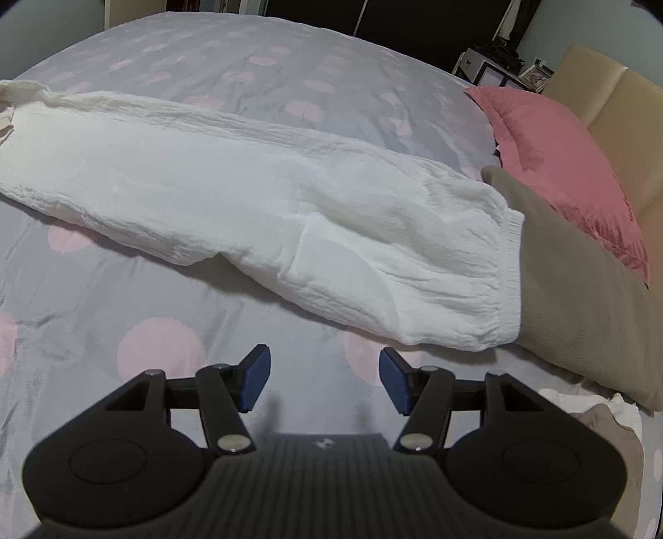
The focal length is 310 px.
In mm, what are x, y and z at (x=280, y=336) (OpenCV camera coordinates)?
(-33, 42, 231)

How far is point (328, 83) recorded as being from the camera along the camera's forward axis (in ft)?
1.790

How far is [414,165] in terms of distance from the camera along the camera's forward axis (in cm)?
31.3

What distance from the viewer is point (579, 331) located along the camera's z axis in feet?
0.834

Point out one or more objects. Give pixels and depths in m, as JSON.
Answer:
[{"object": "pink pillow", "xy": [555, 154], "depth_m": 0.504}, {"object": "taupe cloth", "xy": [580, 290], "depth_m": 0.269}]

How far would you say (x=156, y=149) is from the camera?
308 mm

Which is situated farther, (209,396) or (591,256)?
(591,256)

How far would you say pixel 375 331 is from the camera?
0.248m

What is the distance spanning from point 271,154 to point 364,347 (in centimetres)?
24.1

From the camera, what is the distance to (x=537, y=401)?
6.6 centimetres

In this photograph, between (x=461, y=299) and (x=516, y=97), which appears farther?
(x=516, y=97)

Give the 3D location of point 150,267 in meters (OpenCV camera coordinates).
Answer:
(-0.146, -0.012, 0.233)

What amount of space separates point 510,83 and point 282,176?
4.626ft

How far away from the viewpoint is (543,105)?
622mm

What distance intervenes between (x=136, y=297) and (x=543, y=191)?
25.14 inches

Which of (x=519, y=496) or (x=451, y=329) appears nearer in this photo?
(x=519, y=496)

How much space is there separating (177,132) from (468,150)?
1.683 ft

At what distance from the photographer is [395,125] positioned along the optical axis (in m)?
0.494
